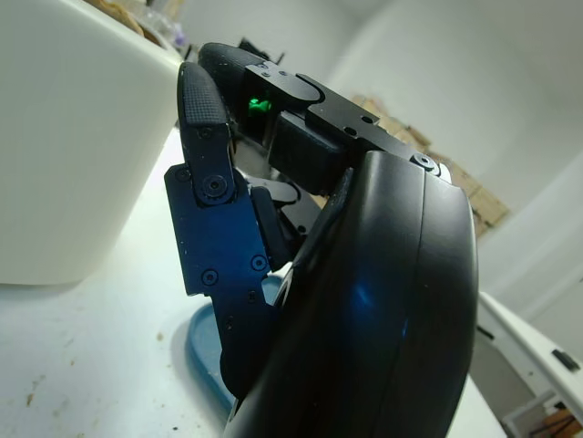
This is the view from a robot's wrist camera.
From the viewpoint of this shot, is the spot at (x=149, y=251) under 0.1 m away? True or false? false
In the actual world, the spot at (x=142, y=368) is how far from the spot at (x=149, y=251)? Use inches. 4.5 in
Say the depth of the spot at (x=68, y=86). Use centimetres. 11.8 cm
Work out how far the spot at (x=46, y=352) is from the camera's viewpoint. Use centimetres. 15.4 cm
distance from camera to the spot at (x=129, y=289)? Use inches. 8.6 in
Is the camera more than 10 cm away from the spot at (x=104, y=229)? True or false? true
